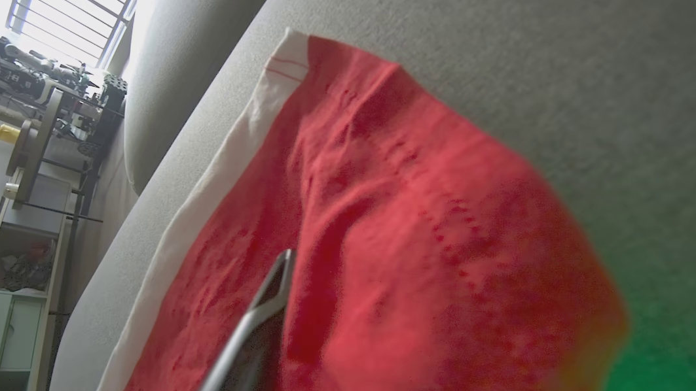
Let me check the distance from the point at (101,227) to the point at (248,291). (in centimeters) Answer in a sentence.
The direct distance between the point at (101,227) and the point at (248,291) works out to 236.0 centimeters.
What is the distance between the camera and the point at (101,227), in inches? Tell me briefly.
The depth of the point at (101,227) is 75.5 inches.
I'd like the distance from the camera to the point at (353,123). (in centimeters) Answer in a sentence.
The camera is separated from the point at (353,123) by 9.7 centimeters.
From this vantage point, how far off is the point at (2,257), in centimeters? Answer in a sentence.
The z-distance from the camera to the point at (2,257) is 191.7 centimeters.
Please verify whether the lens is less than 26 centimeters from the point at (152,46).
no
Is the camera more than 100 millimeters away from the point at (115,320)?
yes
